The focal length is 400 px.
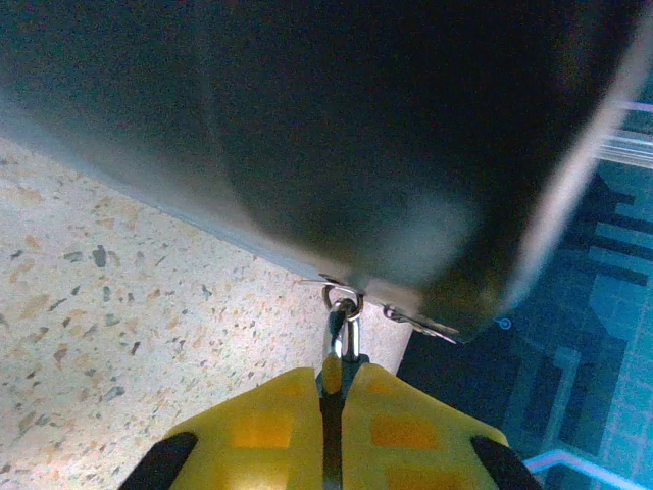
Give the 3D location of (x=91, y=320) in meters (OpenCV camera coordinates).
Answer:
(-0.052, 0.017, 0.087)

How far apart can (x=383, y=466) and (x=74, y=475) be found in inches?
3.32

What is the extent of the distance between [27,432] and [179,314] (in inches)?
1.64

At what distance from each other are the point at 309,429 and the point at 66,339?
0.056 metres

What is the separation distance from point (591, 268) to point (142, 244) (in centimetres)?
71.5

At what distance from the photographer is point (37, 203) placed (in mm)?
69

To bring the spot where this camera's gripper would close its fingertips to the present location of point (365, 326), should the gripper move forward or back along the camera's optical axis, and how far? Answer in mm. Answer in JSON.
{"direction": "forward", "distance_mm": 234}

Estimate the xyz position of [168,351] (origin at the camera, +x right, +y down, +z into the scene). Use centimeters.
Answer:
(-4.5, 3.1, 11.3)

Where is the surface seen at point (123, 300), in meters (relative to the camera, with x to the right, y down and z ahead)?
(-0.048, 0.013, 0.093)

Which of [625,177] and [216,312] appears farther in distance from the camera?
[625,177]

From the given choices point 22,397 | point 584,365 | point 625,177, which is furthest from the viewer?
point 625,177

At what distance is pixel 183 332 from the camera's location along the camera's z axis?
0.116 meters

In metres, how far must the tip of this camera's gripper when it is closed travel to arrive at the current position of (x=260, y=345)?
0.078

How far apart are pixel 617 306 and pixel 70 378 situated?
72.8 centimetres

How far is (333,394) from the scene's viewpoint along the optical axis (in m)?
0.077

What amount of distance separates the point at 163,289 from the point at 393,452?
2.85 inches

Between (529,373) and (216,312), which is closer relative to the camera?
(216,312)

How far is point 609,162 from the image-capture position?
26.28 inches

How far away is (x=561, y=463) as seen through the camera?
56.8cm

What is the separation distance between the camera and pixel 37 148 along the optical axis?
2.58 inches

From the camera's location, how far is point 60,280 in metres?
0.078

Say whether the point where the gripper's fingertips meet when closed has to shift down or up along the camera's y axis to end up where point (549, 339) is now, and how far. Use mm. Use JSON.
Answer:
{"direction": "down", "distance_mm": 115}

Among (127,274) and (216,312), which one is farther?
(216,312)

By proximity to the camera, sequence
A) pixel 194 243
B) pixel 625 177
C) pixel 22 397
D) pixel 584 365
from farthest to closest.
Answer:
1. pixel 625 177
2. pixel 584 365
3. pixel 194 243
4. pixel 22 397

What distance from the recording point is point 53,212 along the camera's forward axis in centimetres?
7.2

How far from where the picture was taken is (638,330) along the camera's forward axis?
589 mm

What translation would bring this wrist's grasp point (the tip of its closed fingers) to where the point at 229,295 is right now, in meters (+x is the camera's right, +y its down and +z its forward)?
(-0.034, -0.017, 0.040)
